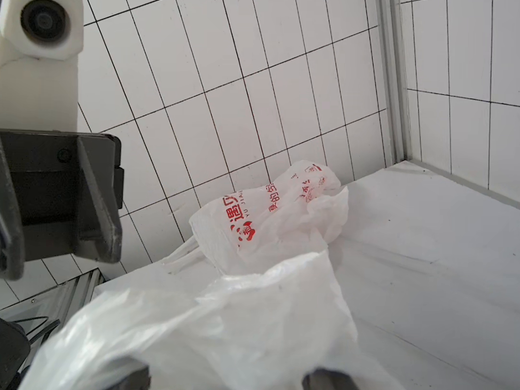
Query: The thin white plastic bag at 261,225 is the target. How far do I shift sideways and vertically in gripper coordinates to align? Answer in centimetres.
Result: Go 5.6 centimetres right and 22.4 centimetres down.
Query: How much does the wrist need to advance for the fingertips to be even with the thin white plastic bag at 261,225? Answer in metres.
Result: 0.364 metres.
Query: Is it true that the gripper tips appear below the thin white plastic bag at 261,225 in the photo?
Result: Yes.
